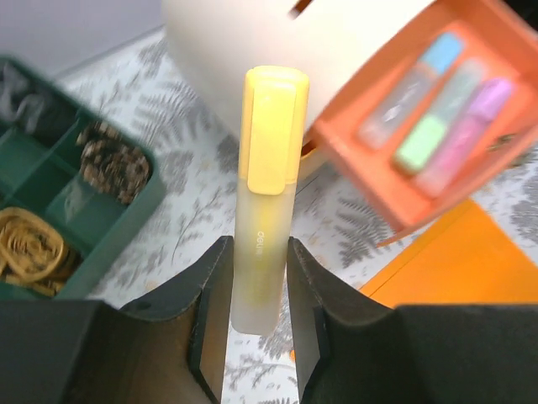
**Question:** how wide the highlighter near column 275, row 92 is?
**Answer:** roughly 2.4 centimeters

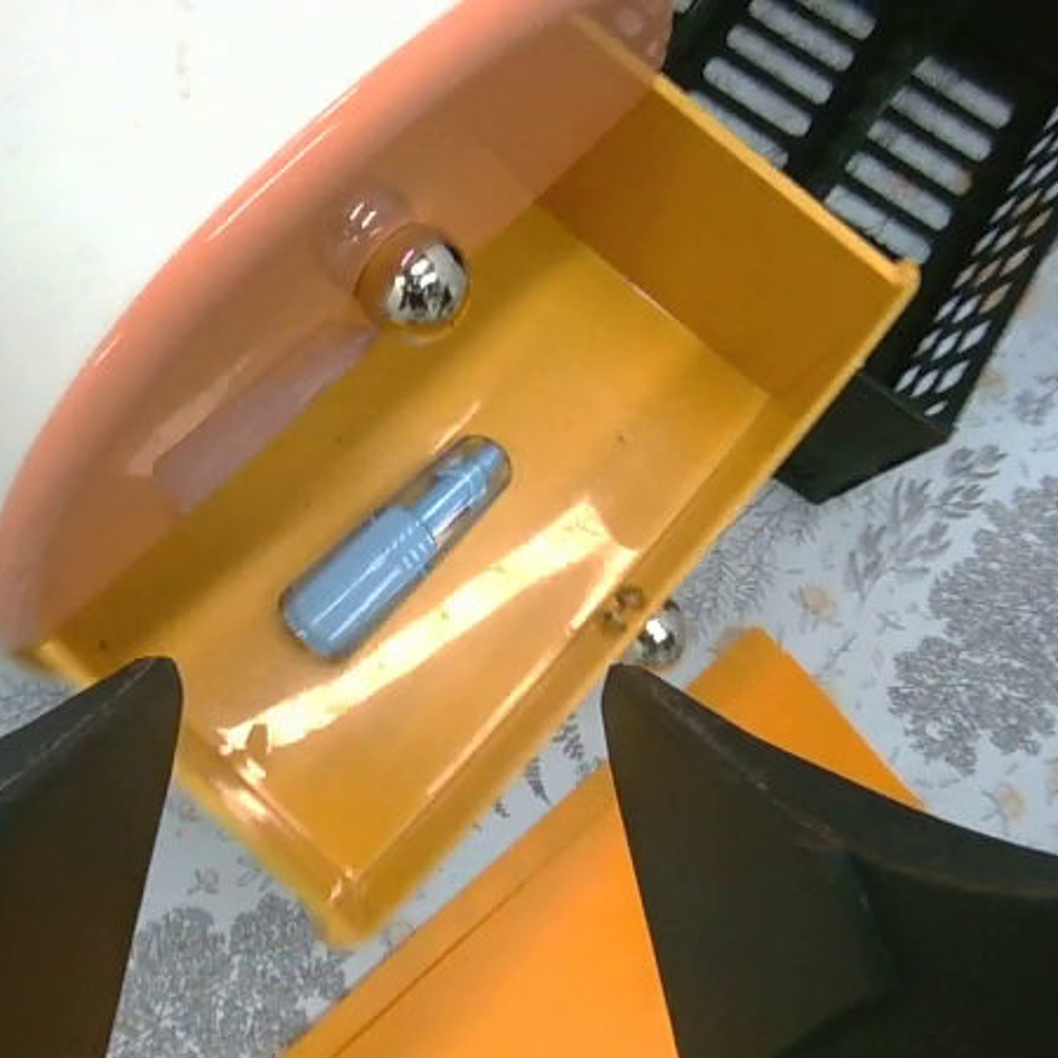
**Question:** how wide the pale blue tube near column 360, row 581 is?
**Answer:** roughly 2.2 centimeters

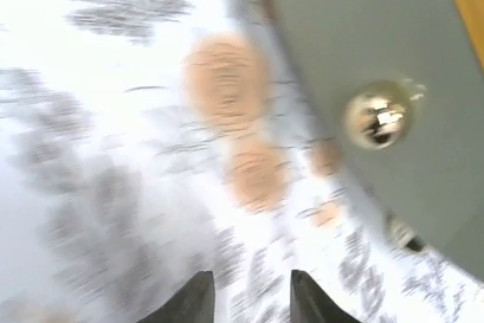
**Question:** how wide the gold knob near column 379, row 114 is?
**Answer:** roughly 2.2 centimeters

